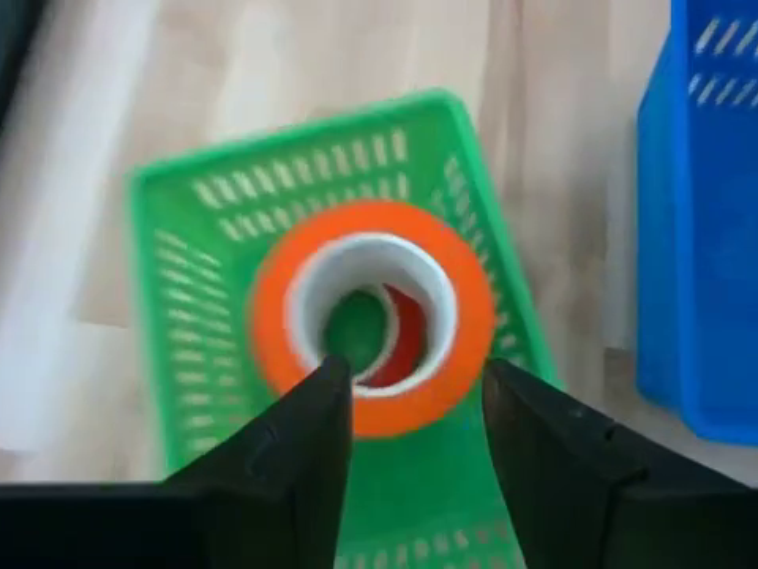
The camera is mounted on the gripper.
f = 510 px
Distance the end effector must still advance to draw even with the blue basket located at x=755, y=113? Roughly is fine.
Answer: 5 inches
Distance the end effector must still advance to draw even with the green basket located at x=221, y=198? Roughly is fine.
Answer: 3 inches
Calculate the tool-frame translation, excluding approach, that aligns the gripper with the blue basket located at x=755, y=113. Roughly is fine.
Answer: 6 inches to the right, 2 inches up
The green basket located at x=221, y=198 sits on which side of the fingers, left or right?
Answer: left
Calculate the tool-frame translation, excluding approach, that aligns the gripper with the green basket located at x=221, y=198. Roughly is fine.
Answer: 2 inches to the left, then 1 inch up
